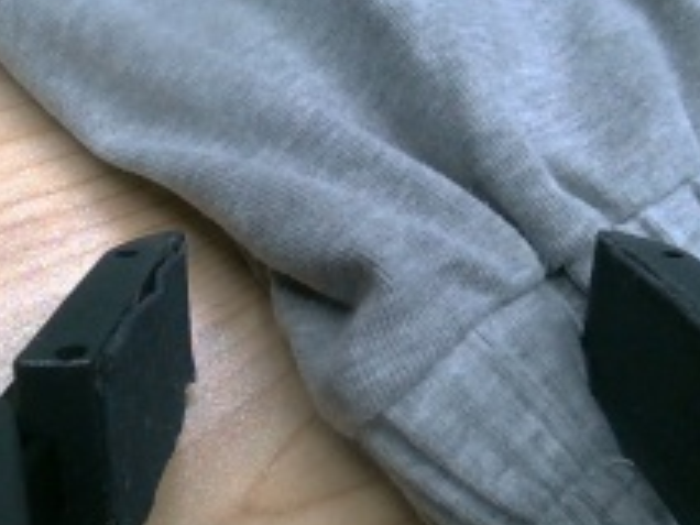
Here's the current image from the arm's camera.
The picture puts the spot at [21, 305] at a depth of 105 mm.
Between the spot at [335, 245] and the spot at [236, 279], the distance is 23 mm.
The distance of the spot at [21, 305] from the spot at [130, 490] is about 47 mm.
